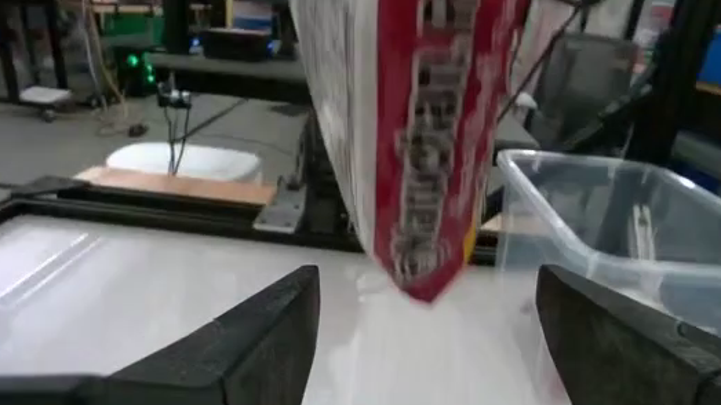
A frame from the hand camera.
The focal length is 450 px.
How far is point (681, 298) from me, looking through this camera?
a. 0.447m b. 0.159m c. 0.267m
c. 0.267m

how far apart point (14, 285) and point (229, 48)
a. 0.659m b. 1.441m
a. 0.659m

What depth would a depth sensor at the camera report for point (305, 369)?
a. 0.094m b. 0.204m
a. 0.094m

